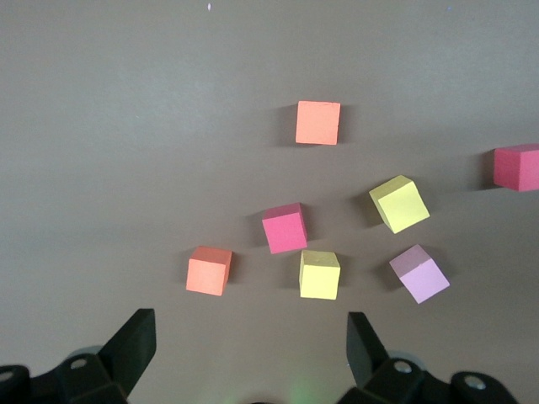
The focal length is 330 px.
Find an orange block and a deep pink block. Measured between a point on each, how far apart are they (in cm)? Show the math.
Orange block: pixel (208, 269), depth ≈ 54.7 cm
Deep pink block: pixel (283, 223), depth ≈ 51.6 cm
Difference across the image ≈ 14.8 cm
Depth difference = 54.7 - 51.6 = 3.1 cm
Straight-line distance = √(difference across the image² + depth difference²) = √(14.8² + 3.1²) = 15.1 cm
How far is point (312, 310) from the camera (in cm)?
62.0
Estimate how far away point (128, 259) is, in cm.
61.3
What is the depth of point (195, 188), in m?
0.57
